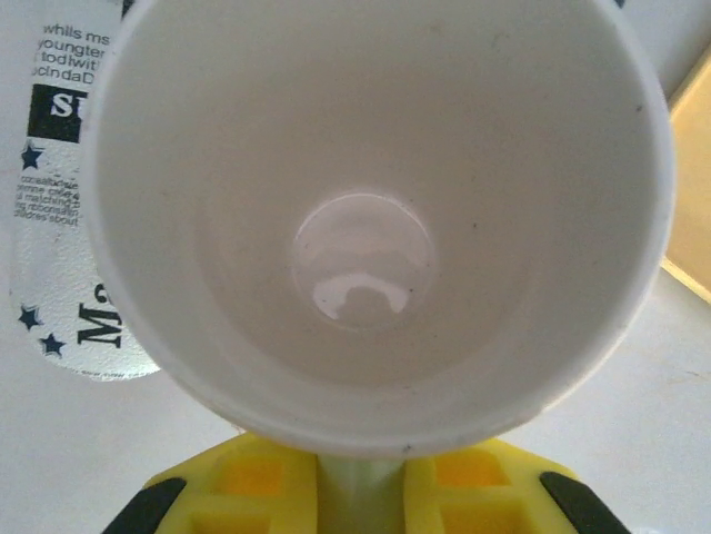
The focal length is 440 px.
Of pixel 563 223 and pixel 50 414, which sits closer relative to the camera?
pixel 563 223

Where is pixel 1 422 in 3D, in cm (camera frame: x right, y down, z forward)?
(-13.8, 6.1, 16.8)

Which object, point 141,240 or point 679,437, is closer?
point 141,240

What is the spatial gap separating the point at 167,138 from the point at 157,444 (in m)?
0.14

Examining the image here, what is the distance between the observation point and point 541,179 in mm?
83

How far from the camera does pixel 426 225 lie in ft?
0.43

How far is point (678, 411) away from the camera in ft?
0.57

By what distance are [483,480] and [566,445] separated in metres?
0.13

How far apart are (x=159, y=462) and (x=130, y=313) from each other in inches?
5.62

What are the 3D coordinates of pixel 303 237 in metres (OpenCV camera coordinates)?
(-0.016, -0.009, 0.133)

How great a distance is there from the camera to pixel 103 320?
0.13m

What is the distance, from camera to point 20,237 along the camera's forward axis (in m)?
0.13

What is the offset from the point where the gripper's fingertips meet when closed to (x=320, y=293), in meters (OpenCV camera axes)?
(-0.012, -0.027, 0.039)

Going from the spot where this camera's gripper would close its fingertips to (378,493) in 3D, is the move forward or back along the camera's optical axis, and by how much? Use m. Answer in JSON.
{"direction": "back", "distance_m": 0.021}

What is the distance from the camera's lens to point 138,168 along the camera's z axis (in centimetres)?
6.8

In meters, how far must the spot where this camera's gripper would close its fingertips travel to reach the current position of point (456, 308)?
0.04

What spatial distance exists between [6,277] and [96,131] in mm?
147

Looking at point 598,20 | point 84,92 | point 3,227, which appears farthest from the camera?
point 3,227

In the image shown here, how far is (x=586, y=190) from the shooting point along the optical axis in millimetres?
72

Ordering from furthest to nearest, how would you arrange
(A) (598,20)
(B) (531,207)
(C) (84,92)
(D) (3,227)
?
(D) (3,227), (C) (84,92), (B) (531,207), (A) (598,20)

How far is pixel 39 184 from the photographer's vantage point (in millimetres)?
129

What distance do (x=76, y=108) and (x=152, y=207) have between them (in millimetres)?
87

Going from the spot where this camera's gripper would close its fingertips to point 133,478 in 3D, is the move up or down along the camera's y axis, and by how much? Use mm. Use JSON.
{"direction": "down", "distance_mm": 49}

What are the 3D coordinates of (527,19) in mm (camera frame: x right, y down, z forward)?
(27, -39, 69)

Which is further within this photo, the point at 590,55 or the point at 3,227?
the point at 3,227

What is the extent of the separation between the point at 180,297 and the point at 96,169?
0.02 metres

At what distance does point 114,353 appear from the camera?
137 millimetres
